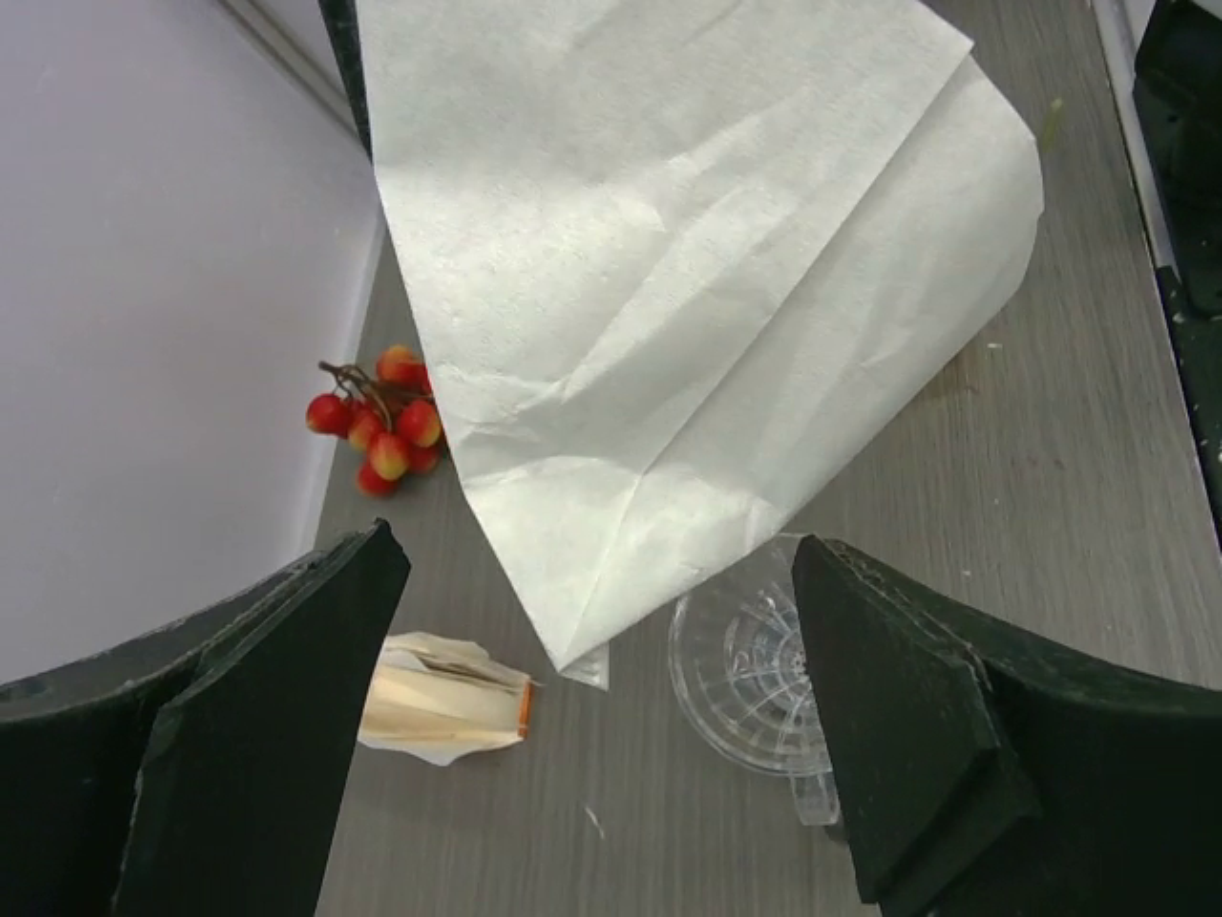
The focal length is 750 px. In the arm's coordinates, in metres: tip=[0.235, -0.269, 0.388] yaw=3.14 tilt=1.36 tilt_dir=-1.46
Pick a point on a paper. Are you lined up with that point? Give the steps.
Paper: at (697, 230)
Spot straight below the gripper: (595, 554)
Gap right in the image ≈ 0.042 m
Gap up in the image ≈ 0.028 m
Image right, in the arm's axes = (cos(yaw), sin(yaw)) = (cos(3.14), sin(3.14)) = (-1.000, 0.002)
Image up, in the arm's axes = (-sin(yaw), cos(yaw)) = (-0.002, -1.000)
Move = gap right * image right + gap up * image up = 0.042 * (-1.000, 0.002) + 0.028 * (-0.002, -1.000) = (-0.042, -0.028) m
New position = tip + move = (0.235, -0.269) + (-0.042, -0.028) = (0.193, -0.297) m
Length of the move = sqrt((-0.042)^2 + (-0.028)^2) = 0.050 m
Lined up (within 0.02 m)? 0.050 >= 0.02, so no
